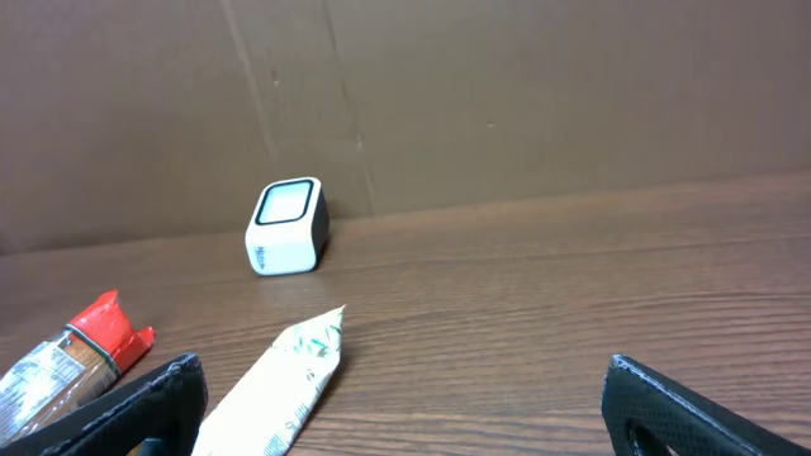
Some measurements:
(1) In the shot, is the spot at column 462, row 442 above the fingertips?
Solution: no
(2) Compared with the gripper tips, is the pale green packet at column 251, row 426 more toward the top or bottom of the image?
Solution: bottom
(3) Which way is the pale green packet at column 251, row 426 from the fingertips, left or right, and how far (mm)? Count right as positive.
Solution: -104
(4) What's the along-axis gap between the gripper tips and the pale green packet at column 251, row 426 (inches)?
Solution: 4.9
